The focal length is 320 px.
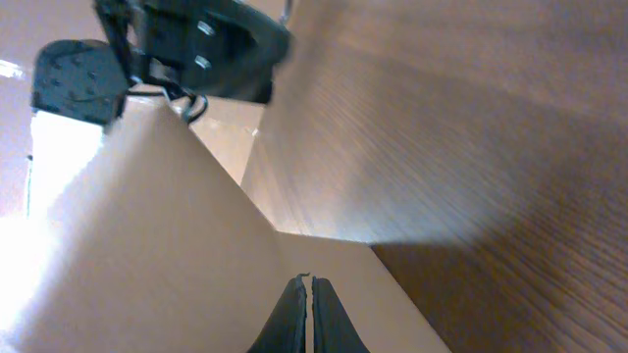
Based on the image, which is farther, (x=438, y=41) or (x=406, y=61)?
(x=406, y=61)

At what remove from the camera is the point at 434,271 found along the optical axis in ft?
0.766

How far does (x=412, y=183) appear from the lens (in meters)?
0.272

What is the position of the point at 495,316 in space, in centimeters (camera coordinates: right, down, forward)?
(10.9, 8.3, 18.7)

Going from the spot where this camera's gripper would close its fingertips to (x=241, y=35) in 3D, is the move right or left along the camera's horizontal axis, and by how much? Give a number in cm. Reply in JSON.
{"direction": "left", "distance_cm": 4.6}

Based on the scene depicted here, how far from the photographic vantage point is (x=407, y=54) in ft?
1.030

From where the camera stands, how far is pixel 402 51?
1.062 feet

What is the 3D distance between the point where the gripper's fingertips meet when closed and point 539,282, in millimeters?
144

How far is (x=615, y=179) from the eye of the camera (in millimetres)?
148

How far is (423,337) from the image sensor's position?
0.686ft

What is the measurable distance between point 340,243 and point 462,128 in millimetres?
138

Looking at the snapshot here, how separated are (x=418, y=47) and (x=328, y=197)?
203mm

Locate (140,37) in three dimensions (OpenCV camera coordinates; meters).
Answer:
(-0.112, -0.090, 0.207)

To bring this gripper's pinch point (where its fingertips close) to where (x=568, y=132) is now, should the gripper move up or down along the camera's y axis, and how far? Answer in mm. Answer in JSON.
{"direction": "up", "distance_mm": 58}

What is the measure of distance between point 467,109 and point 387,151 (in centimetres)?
9.4

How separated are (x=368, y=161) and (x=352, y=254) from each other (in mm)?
109

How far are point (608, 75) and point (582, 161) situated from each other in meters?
0.044

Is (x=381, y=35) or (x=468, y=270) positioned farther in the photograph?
(x=381, y=35)

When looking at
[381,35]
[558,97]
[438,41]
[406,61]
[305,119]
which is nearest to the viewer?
[558,97]

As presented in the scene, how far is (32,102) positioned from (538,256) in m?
0.386

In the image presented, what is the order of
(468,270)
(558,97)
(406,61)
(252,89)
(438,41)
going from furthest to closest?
1. (406,61)
2. (438,41)
3. (252,89)
4. (468,270)
5. (558,97)

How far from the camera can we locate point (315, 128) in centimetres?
49.6

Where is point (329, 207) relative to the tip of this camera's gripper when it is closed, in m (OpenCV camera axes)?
(0.023, 0.006, 0.309)

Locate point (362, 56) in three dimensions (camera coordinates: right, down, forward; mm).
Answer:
(65, -150, 400)

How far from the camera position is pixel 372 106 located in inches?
14.05

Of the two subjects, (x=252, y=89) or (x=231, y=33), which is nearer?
(x=231, y=33)

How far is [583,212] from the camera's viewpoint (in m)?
0.157
